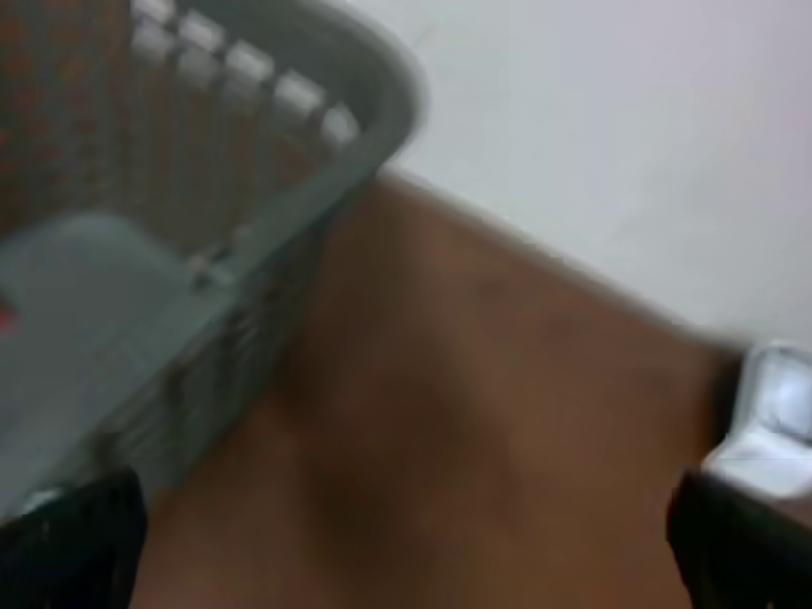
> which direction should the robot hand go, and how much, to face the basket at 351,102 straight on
2.8 centimetres to the left, then 4.2 centimetres up.
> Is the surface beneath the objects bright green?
No, it is brown.
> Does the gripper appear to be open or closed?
It appears to be open.
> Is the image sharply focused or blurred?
It is blurred.
